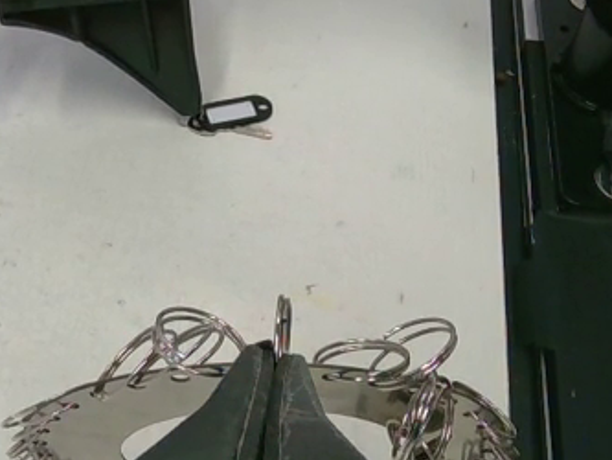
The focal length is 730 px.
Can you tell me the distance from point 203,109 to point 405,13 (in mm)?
167

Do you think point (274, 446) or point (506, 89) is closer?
point (274, 446)

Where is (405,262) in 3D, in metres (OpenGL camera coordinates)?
(0.055, -0.018, -0.404)

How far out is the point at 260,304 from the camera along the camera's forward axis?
38.6 cm

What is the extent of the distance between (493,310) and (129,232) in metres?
0.206

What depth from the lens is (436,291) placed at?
394mm

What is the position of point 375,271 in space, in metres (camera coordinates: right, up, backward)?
(0.039, -0.023, -0.400)

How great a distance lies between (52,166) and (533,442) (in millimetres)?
311

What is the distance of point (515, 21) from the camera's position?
526 millimetres

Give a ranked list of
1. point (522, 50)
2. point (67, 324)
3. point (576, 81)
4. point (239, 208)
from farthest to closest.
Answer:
1. point (522, 50)
2. point (576, 81)
3. point (239, 208)
4. point (67, 324)

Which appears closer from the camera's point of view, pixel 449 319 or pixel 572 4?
pixel 449 319

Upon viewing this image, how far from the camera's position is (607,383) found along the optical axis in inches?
14.46

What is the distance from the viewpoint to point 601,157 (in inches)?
17.47

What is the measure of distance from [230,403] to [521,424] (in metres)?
0.283

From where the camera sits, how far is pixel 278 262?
1.316 ft

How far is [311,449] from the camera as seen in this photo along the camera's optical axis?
9.0 centimetres

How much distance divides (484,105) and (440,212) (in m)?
0.092

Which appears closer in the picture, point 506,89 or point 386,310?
point 386,310

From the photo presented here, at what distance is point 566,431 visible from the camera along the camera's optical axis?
351mm

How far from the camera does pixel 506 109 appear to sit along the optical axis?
475 mm

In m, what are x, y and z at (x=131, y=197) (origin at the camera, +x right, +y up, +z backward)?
(-0.101, 0.018, -0.422)

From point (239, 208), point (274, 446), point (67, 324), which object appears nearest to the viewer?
point (274, 446)

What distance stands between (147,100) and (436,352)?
0.241 meters
